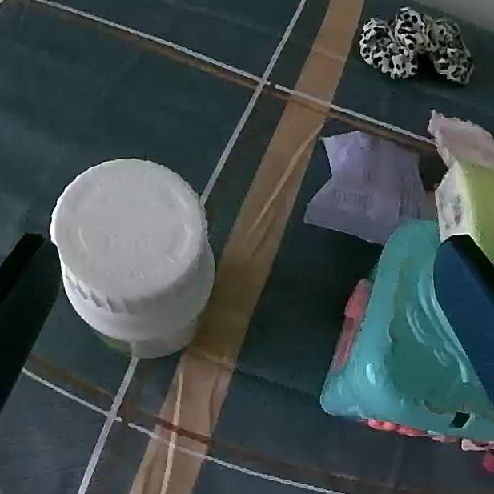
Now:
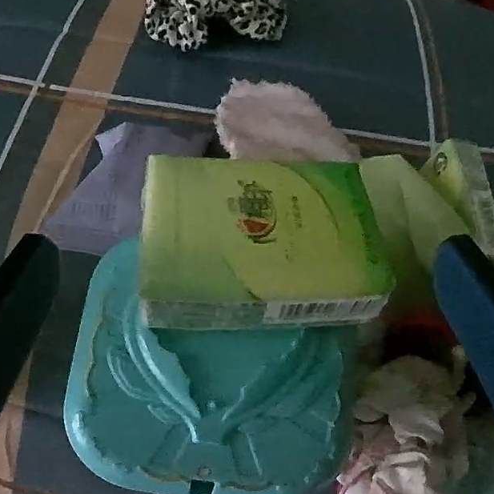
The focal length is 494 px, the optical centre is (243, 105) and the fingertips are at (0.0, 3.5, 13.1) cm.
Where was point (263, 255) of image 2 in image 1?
out of view
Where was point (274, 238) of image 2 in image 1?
out of view
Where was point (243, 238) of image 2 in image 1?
out of view
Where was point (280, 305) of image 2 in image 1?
out of view
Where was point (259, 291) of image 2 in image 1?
out of view
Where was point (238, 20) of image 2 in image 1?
[441, 61]
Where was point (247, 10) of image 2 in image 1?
[451, 55]
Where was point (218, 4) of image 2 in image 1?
[430, 45]
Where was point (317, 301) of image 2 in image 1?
out of view
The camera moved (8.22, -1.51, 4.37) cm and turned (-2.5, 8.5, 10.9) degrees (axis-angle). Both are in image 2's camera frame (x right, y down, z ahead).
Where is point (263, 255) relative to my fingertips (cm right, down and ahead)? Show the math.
Match in image 1: out of view, so can't triangulate
Depth: about 11.7 cm
Right of the camera = (x - centre x) * depth / focal length = (263 - 243) * 11.7 / 494 = 0.5 cm
Down from the camera = (y - centre y) * depth / focal length = (255 - 105) * 11.7 / 494 = 3.6 cm
Offset = (right, down, depth) - fingertips = (0.5, 3.6, 11.7) - (0.0, 3.5, 13.1) = (0.5, 0.1, -1.4) cm
Is that point where the fingertips would close? yes
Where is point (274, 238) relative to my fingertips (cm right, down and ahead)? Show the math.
Match in image 1: out of view, so can't triangulate
Depth: about 12.1 cm
Right of the camera = (x - centre x) * depth / focal length = (274 - 243) * 12.1 / 494 = 0.8 cm
Down from the camera = (y - centre y) * depth / focal length = (238 - 105) * 12.1 / 494 = 3.3 cm
Offset = (right, down, depth) - fingertips = (0.8, 3.3, 12.1) - (0.0, 3.5, 13.1) = (0.8, -0.2, -1.0) cm
Is that point where the fingertips would close? yes
